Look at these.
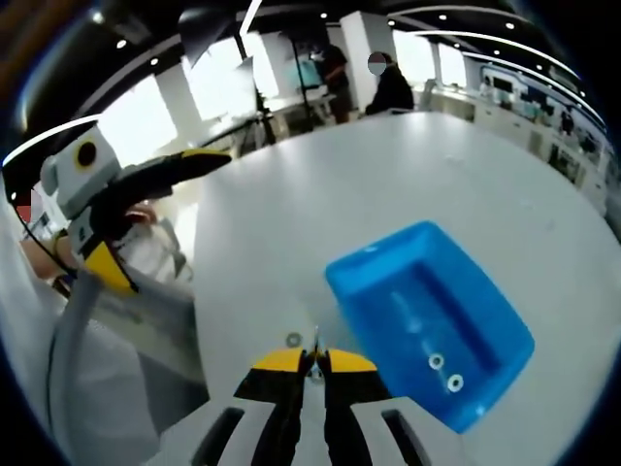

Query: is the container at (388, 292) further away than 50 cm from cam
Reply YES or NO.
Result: NO
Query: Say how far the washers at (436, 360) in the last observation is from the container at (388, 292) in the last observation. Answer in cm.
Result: 9 cm
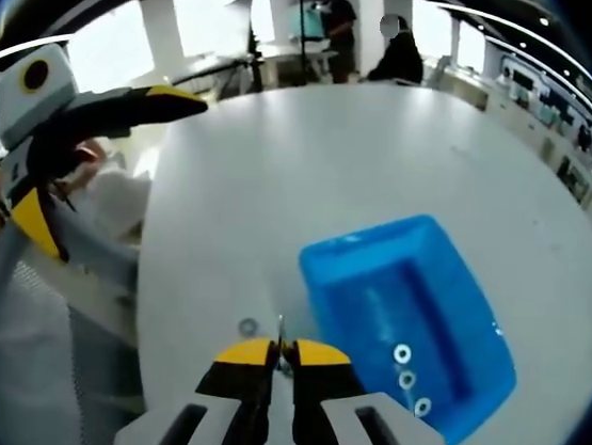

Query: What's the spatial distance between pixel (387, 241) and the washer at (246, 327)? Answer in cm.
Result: 14 cm
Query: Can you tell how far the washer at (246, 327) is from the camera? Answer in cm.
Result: 17 cm
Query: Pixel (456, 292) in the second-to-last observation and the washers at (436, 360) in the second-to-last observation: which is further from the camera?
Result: Pixel (456, 292) in the second-to-last observation
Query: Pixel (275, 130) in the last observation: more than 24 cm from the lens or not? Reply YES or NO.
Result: YES
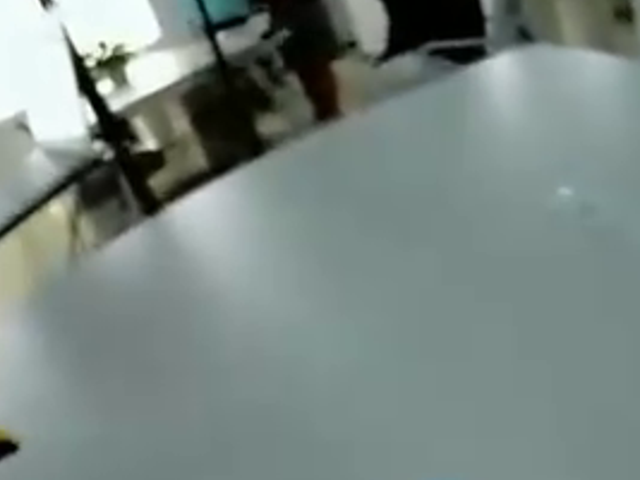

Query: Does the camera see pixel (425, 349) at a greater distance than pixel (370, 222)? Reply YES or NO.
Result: NO
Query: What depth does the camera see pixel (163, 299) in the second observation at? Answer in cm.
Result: 18 cm
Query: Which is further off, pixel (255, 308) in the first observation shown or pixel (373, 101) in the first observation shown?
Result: Pixel (373, 101) in the first observation shown
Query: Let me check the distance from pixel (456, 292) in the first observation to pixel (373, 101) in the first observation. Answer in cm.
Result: 186 cm
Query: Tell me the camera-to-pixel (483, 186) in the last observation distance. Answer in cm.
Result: 53 cm
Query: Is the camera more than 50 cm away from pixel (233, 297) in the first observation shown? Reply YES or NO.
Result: NO
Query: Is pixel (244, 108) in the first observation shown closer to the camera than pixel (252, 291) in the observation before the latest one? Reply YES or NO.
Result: NO
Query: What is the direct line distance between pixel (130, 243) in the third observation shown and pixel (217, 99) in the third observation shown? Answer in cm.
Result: 211 cm
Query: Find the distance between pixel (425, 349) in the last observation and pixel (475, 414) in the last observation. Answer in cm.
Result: 7 cm
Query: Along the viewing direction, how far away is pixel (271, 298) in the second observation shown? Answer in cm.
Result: 19 cm
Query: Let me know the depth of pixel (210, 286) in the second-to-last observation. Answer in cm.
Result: 19 cm
